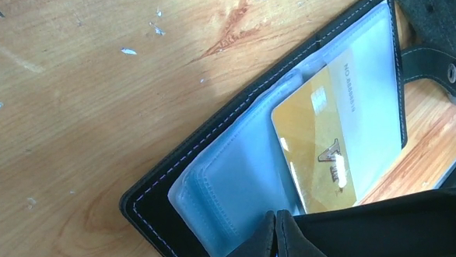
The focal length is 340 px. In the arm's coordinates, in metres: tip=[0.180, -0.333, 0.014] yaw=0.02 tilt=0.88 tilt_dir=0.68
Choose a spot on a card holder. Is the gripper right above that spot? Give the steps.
Card holder: pixel (167, 186)
Going straight down, the gripper lands at: (263, 207)
Gap right in the image: about -0.048 m
Gap up in the image: about 0.027 m
Image right, in the arm's axes = (cos(yaw), sin(yaw)) = (cos(0.02), sin(0.02)) = (1.000, 0.020)
Image up, in the arm's axes = (-sin(yaw), cos(yaw)) = (-0.020, 1.000)
Move = gap right * image right + gap up * image up = -0.048 * (1.000, 0.020) + 0.027 * (-0.020, 1.000) = (-0.049, 0.026) m
New position = tip + move = (0.180, -0.333) + (-0.049, 0.026) = (0.131, -0.307) m
Length of the move = sqrt((-0.049)^2 + 0.026^2) = 0.055 m
Lined up (within 0.02 m)? 0.055 >= 0.02, so no
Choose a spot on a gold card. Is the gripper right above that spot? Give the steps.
Gold card: pixel (304, 117)
Going straight down, the gripper lands at: (263, 207)
Gap right in the image: about 0.013 m
Gap up in the image: about 0.042 m
Image right, in the arm's axes = (cos(yaw), sin(yaw)) = (cos(0.02), sin(0.02)) = (1.000, 0.020)
Image up, in the arm's axes = (-sin(yaw), cos(yaw)) = (-0.020, 1.000)
Move = gap right * image right + gap up * image up = 0.013 * (1.000, 0.020) + 0.042 * (-0.020, 1.000) = (0.012, 0.042) m
New position = tip + move = (0.180, -0.333) + (0.012, 0.042) = (0.192, -0.291) m
Length of the move = sqrt(0.012^2 + 0.042^2) = 0.044 m
Lined up (within 0.02 m)? 0.044 >= 0.02, so no
